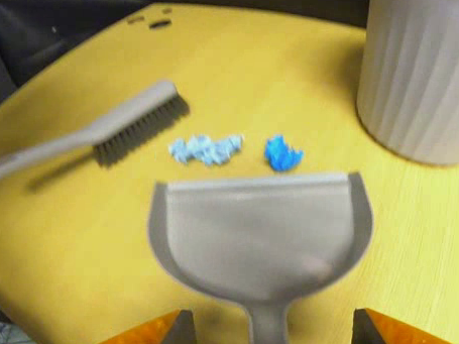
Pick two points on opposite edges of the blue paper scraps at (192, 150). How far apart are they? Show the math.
Real size ~ 8.6 cm
Edges: (168, 150), (239, 150)
Size in the image = 239 - 168 = 71 px
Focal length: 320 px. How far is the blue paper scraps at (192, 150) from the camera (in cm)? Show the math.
Depth = focal length * real size / size in the image = 320 * 8.6 / 71 = 38.8 cm
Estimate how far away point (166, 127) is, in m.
0.408
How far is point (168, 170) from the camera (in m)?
0.365
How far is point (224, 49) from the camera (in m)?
0.541
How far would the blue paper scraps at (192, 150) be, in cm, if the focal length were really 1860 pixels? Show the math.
Depth = focal length * real size / size in the image = 1860 * 8.6 / 71 = 225.3 cm
